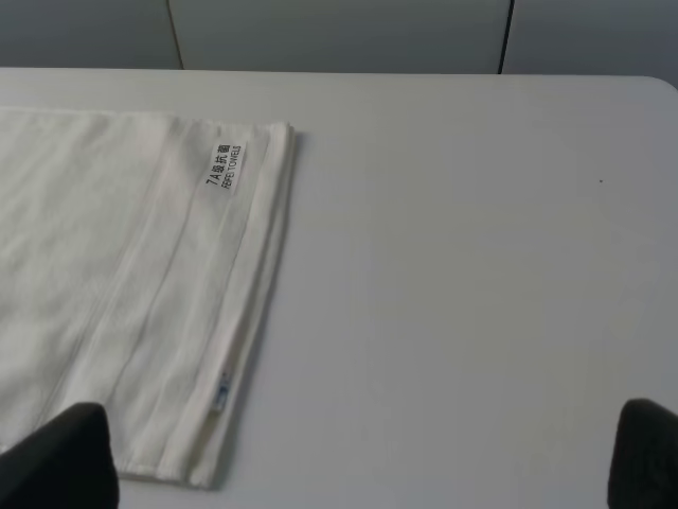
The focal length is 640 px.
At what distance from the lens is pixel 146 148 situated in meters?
0.569

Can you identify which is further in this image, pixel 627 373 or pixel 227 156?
pixel 227 156

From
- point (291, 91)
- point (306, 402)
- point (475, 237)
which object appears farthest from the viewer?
point (291, 91)

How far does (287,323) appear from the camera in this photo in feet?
1.470

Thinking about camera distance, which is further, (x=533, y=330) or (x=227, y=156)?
(x=227, y=156)

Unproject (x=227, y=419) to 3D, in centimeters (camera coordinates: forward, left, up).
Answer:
(39.7, 7.0, -10.0)

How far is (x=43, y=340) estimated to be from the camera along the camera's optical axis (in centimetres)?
43.7

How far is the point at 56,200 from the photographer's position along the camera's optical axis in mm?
527

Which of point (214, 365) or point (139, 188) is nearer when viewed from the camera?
point (214, 365)

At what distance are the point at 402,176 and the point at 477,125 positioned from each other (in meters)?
0.100

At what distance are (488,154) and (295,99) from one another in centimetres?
19.4

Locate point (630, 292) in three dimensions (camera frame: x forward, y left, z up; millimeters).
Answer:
(466, -207, -26)

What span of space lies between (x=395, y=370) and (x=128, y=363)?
0.573ft

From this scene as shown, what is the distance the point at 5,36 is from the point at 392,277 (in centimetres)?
58.5

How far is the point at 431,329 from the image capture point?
44.5 cm

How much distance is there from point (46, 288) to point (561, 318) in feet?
1.200

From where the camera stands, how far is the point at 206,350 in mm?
429

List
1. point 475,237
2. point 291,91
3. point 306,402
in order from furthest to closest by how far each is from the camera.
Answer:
point 291,91, point 475,237, point 306,402

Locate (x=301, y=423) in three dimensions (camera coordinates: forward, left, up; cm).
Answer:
(39.8, 2.5, -10.3)

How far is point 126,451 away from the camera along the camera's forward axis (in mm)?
383

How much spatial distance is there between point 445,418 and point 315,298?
0.125 m

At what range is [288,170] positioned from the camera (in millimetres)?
554

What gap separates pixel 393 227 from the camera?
50.9 cm
